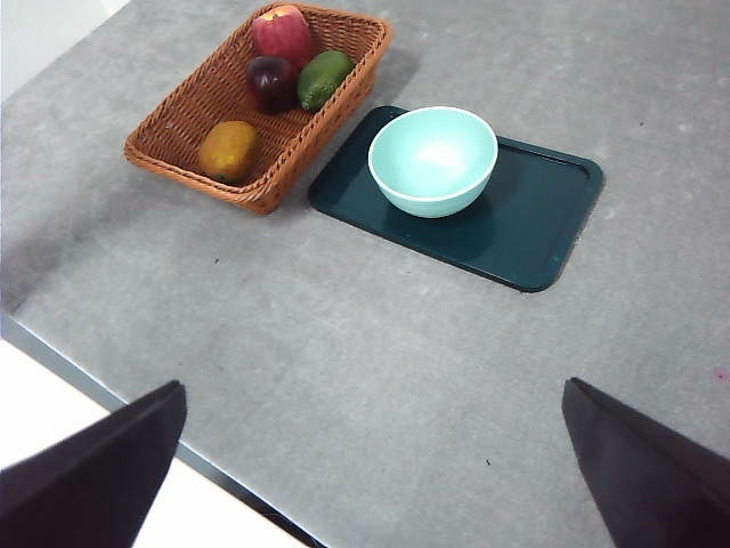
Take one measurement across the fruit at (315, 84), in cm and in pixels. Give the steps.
Physical size ≈ 7.3 cm
Edge pixels: (300, 102), (342, 52)
Apparent size = √((342 - 300)² + (102 - 52)²) = 65 px
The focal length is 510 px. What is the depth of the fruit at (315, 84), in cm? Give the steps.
Depth = focal length × physical size / apparent size = 510 × 7.3 / 65 = 57.3 cm
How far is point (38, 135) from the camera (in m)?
0.671
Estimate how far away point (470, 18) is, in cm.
67.0
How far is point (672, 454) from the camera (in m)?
0.085
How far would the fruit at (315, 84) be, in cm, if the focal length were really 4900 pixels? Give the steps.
Depth = focal length × physical size / apparent size = 4900 × 7.3 / 65 = 550.3 cm
